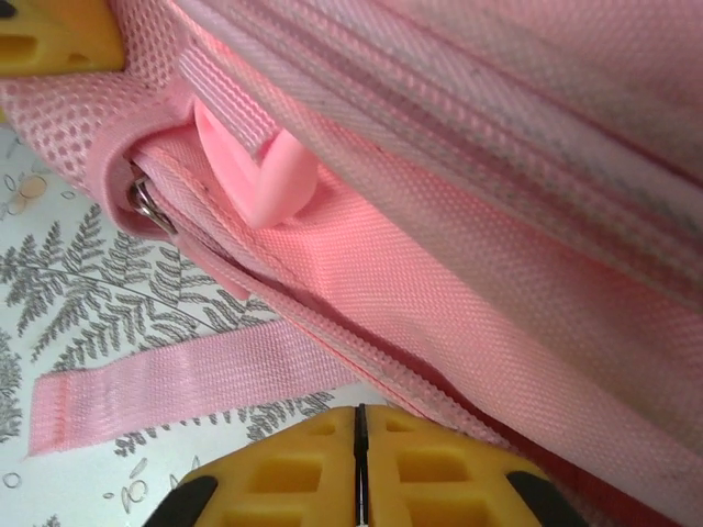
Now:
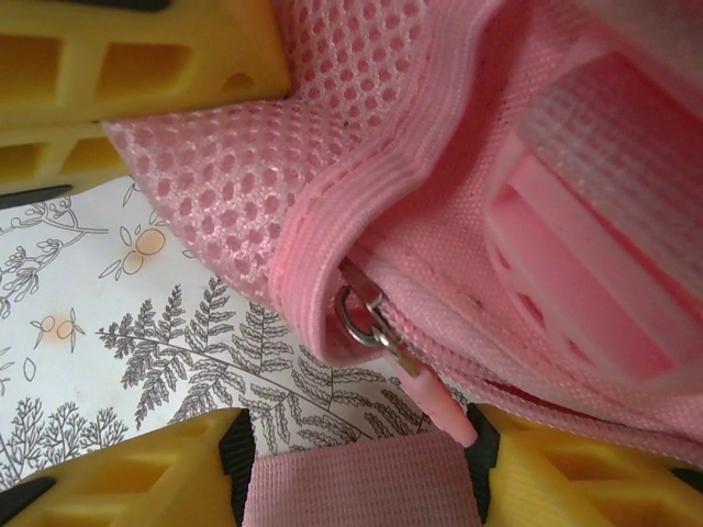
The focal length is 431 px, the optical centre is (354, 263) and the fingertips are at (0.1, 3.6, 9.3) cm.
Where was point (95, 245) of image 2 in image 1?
out of view
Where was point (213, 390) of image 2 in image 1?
[85, 301]
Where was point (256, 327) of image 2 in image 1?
[122, 250]
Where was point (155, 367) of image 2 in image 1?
[35, 287]
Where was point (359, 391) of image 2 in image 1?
[200, 292]
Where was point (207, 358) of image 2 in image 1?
[80, 277]
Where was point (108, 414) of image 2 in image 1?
out of view
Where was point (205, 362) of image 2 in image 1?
[79, 280]
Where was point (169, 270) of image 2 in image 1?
[50, 210]
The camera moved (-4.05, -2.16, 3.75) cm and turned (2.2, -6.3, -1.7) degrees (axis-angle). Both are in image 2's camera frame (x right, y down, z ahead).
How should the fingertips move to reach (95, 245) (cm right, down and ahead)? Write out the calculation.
Same point in image 1: out of view, so can't triangulate
Depth ≈ 16.9 cm
Right of the camera = (x - centre x) · depth / focal length = (95 - 354) · 16.9 / 431 = -10.2 cm
Down from the camera = (y - centre y) · depth / focal length = (245 - 263) · 16.9 / 431 = -0.7 cm
From the fingertips = (right, down, depth) - fingertips = (-10.2, -0.7, 16.9) - (0.1, 3.6, 9.3) = (-10.3, -4.3, 7.6) cm
Is that point where the fingertips would close? no
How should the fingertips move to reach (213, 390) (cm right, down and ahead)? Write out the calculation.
Same point in image 1: (85, 301)
Lens distortion: small
Corrected for the turn = (85, 301) rotated by (-2.2, 6.3, 1.7) degrees = (145, 308)
Parallax in y = 308 - 390 = -82 px
Pixels from centre = 308 - 263 = 45 px
Depth = (focal length · move down - pixels from centre · move ahead) / parallax = (431 · (-2.16) - 45 · 3.75) / (-82) = (-930.96 - 168.75) / (-82) = -1099.71 / (-82) = 13.4 cm
Right of the camera = (x - centre x) · depth / focal length = (213 - 354) · 13.4 / 431 = -4.4 cm
Down from the camera = (y - centre y) · depth / focal length = (390 - 263) · 13.4 / 431 = 3.9 cm
From the fingertips = (right, down, depth) - fingertips = (-4.4, 3.9, 13.4) - (0.1, 3.6, 9.3) = (-4.5, 0.3, 4.1) cm
Is that point where the fingertips would close? no
